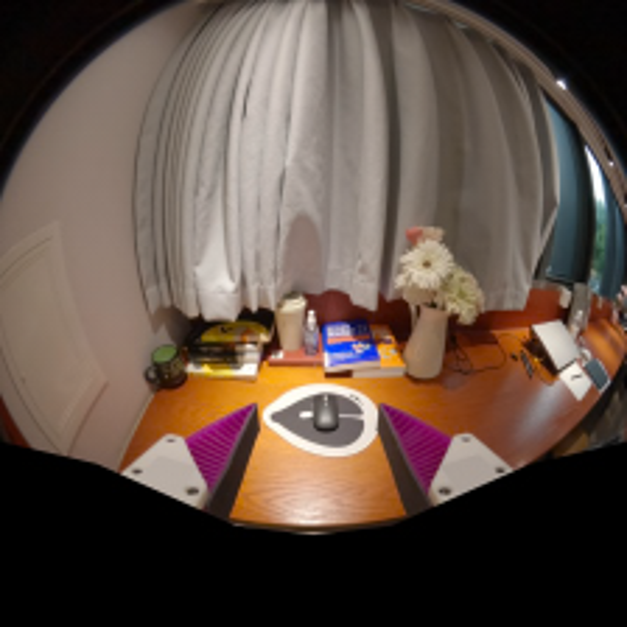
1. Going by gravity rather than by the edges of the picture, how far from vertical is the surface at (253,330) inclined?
87 degrees
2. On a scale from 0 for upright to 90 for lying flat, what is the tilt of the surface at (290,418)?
90 degrees
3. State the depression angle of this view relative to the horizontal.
29 degrees
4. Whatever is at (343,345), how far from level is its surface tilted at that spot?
7 degrees
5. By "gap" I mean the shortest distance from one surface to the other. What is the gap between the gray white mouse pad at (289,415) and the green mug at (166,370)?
25.2 cm
